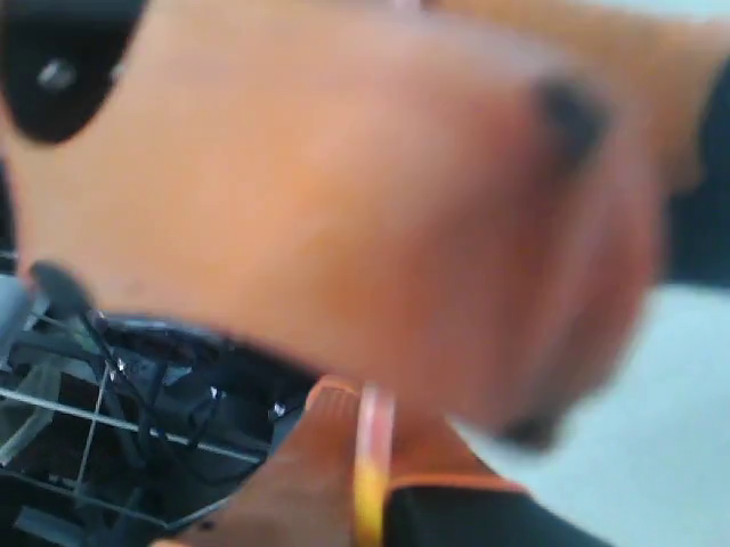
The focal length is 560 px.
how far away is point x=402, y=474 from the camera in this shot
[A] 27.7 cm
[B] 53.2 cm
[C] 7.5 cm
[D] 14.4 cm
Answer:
C
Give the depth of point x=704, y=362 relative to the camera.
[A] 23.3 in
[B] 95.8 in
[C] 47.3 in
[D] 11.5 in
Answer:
D
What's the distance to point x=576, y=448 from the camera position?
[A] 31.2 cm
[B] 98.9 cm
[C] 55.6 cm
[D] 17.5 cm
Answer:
A
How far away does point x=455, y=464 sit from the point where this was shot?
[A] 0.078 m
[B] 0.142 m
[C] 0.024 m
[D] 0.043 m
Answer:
A
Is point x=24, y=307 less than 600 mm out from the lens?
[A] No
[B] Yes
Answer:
A
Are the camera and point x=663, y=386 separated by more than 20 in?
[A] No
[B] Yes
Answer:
A
